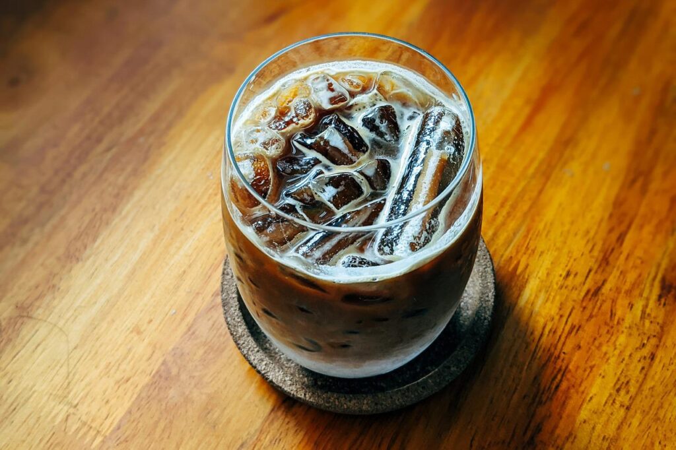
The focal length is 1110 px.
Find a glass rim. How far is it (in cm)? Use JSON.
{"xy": [346, 228], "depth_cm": 32.2}
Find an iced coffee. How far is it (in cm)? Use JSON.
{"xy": [352, 215], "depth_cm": 34.3}
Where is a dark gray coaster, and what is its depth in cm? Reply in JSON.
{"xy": [373, 386], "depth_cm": 40.2}
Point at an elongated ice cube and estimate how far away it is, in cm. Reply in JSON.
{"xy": [423, 181], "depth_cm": 34.6}
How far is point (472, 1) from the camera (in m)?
0.53
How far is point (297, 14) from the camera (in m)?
0.53
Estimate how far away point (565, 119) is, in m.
0.48
